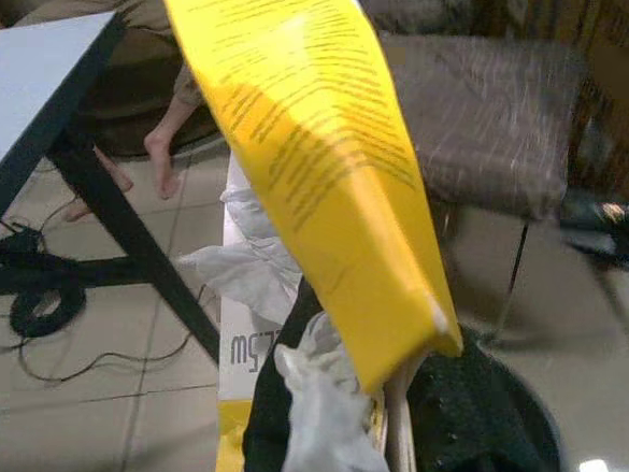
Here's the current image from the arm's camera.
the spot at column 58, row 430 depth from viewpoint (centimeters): 84.0
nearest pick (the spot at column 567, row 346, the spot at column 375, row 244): spot at column 375, row 244
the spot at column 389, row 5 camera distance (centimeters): 89.2
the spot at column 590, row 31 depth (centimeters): 83.2
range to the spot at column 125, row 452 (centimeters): 80.0
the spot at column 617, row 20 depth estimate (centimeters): 75.5
